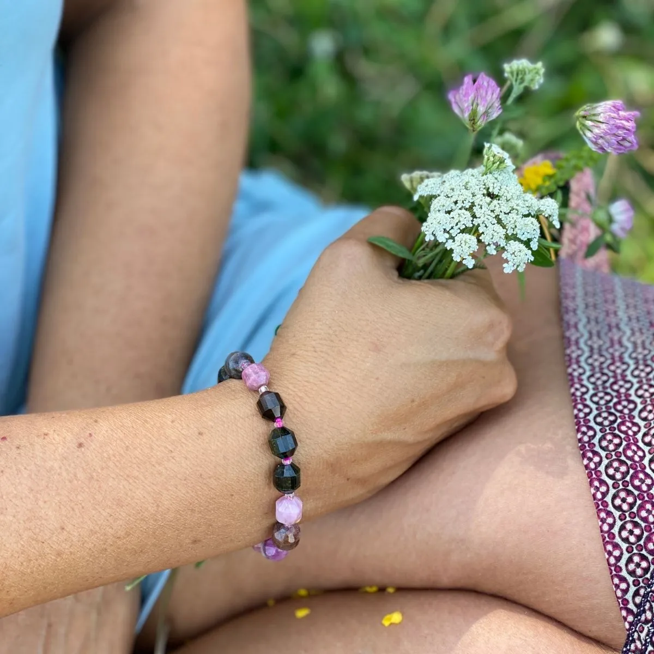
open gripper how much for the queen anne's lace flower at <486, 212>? 1.9 inches.
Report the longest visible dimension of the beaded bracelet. 2.7 inches.
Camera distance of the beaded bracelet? 14.4 inches.
